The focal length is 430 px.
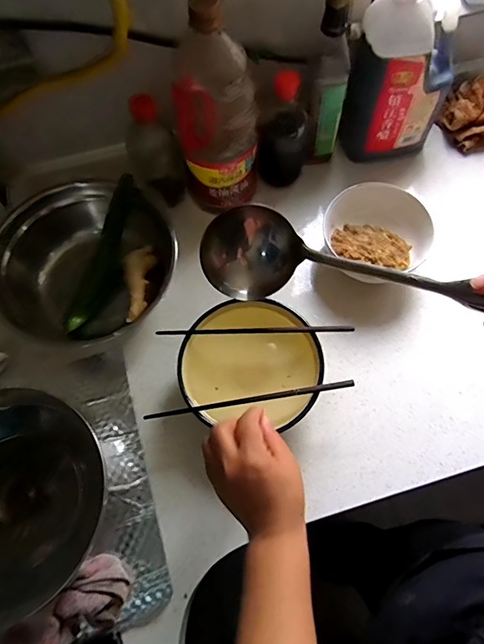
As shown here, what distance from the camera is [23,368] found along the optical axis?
0.642 meters

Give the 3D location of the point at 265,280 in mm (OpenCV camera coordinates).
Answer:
(23, -41, 424)

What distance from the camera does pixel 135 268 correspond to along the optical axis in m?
0.633

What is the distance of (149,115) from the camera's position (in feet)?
1.890

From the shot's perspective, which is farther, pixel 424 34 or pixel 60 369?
pixel 60 369

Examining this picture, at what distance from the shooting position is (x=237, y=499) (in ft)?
1.309

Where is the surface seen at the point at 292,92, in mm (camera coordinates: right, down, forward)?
(69, -315, 588)

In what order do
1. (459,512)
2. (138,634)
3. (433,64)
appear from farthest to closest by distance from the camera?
(459,512) → (433,64) → (138,634)

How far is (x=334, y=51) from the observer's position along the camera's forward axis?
604mm

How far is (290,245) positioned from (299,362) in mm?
202

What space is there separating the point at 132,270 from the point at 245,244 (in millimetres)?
277

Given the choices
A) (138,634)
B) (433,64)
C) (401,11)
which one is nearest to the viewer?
(138,634)

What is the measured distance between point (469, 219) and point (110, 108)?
62.8 cm

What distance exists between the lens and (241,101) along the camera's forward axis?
1.761 feet

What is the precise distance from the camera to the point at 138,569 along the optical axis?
51.9cm

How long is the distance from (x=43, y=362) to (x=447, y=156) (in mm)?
757

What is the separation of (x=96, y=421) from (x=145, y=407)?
0.235 ft

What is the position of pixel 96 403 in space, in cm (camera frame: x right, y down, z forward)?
(-20.2, 11.3, 59.4)

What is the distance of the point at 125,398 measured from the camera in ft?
1.947

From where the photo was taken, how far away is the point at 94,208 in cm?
60.6

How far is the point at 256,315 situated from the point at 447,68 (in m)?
0.467

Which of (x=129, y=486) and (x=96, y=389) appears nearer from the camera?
(x=129, y=486)

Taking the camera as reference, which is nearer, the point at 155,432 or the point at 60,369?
the point at 155,432
